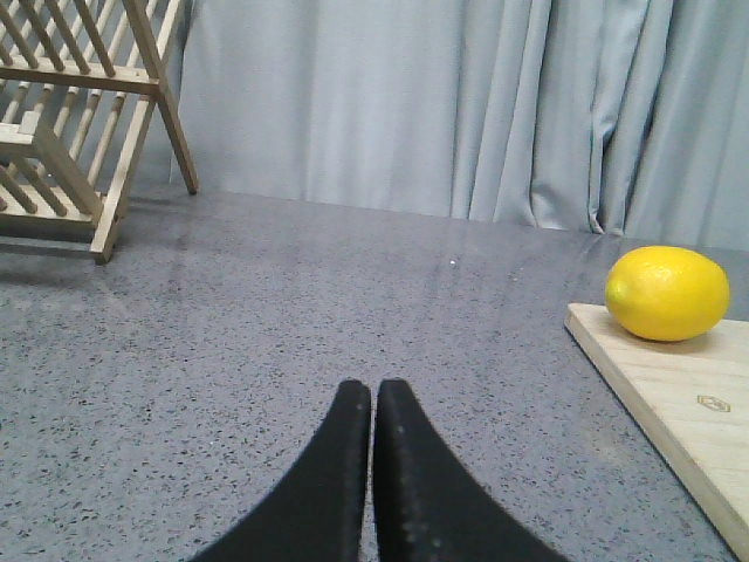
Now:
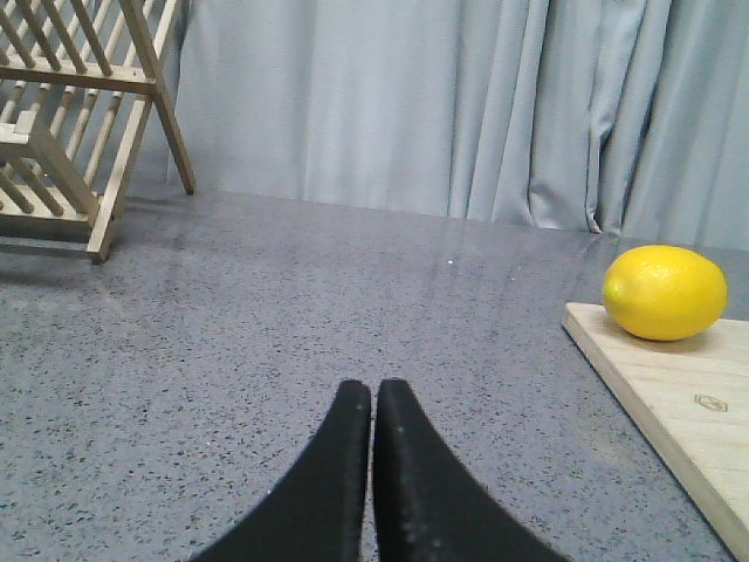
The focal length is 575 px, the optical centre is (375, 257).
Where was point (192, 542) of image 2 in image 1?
[196, 541]
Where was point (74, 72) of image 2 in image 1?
[77, 72]
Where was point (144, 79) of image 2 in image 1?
[147, 79]
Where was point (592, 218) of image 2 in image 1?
[594, 218]
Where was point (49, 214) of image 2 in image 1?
[53, 214]
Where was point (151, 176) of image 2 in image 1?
[155, 176]
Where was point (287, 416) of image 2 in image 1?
[290, 415]
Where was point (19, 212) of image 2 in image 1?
[23, 212]
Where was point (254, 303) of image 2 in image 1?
[257, 303]
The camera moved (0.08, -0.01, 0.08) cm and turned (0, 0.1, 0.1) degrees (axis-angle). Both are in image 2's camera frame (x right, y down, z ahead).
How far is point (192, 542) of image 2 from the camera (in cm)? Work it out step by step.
In image 1: (196, 541)
Lens distortion: small
With the camera's turn undone = (196, 541) rotated by (0, -0.1, -0.1) degrees = (195, 541)
Disparity in x = 195 - 192 = 3 px, too small to triangulate
Depth ≈ 21.8 cm
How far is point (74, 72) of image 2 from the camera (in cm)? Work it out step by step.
In image 1: (77, 72)
Lens distortion: small
With the camera's turn undone = (77, 72) rotated by (0, -0.1, -0.1) degrees = (75, 72)
Disparity in x = 75 - 74 = 1 px, too small to triangulate
Depth ≈ 52.5 cm
